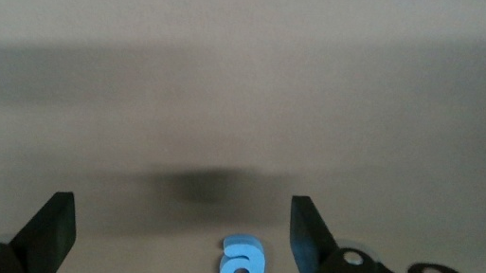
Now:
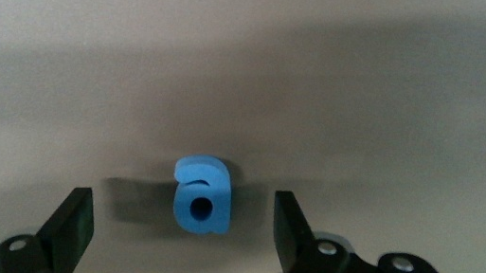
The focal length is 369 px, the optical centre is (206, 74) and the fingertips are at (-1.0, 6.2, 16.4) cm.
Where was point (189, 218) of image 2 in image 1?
out of view
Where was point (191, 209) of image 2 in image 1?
out of view
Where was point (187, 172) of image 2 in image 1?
[231, 249]
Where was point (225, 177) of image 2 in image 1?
[261, 254]
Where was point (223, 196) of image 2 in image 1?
[259, 268]
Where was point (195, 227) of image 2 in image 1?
out of view
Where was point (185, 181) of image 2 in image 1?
[230, 255]
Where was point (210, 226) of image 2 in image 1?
out of view
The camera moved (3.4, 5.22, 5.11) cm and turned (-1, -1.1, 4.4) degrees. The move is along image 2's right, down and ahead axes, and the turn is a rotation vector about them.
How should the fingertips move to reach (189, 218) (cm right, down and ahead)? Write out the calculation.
Match in image 1: out of view, so can't triangulate
Depth by eye ≈ 15.0 cm
Right of the camera = (x − centre x) × depth ÷ focal length = (189 − 206) × 15.0 ÷ 369 = -0.7 cm
Down from the camera = (y − centre y) × depth ÷ focal length = (218 − 74) × 15.0 ÷ 369 = 5.9 cm
From the fingertips = (right, down, depth) − fingertips = (-0.7, 5.9, 15.0) − (-1.0, 6.2, 16.4) = (0.3, -0.3, -1.4) cm
Between the fingers? yes
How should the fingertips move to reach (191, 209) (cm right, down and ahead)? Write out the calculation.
Match in image 1: out of view, so can't triangulate
Depth by eye ≈ 15.1 cm
Right of the camera = (x − centre x) × depth ÷ focal length = (191 − 206) × 15.1 ÷ 369 = -0.6 cm
Down from the camera = (y − centre y) × depth ÷ focal length = (209 − 74) × 15.1 ÷ 369 = 5.5 cm
From the fingertips = (right, down, depth) − fingertips = (-0.6, 5.5, 15.1) − (-1.0, 6.2, 16.4) = (0.4, -0.7, -1.3) cm
Between the fingers? yes
